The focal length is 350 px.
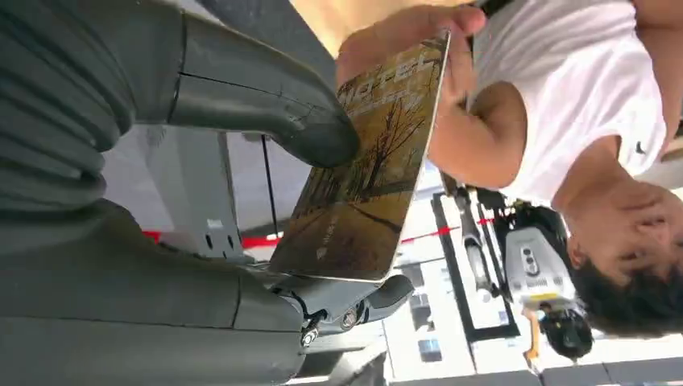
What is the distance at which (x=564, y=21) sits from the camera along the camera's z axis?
628 mm

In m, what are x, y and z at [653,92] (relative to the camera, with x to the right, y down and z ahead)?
(0.561, -0.187, 0.622)

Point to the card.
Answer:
[366,173]

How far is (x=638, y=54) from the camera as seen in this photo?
0.622 m

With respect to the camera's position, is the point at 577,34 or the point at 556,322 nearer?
the point at 577,34

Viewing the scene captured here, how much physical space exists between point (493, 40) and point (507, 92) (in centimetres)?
14.3

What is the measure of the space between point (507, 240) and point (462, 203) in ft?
1.107

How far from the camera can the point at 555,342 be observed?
1556 mm

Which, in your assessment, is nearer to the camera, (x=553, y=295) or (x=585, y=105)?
(x=585, y=105)

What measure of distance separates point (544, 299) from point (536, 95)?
130.2 cm

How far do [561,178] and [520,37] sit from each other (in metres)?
0.281

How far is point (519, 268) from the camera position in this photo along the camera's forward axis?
1614mm

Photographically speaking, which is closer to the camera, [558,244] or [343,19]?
[343,19]

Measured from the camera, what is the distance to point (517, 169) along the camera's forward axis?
0.638 m

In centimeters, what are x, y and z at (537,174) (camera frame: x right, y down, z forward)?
(36.9, -3.9, 65.4)

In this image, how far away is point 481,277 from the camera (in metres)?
1.759

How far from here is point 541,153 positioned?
633mm

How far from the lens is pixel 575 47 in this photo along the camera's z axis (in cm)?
61.6
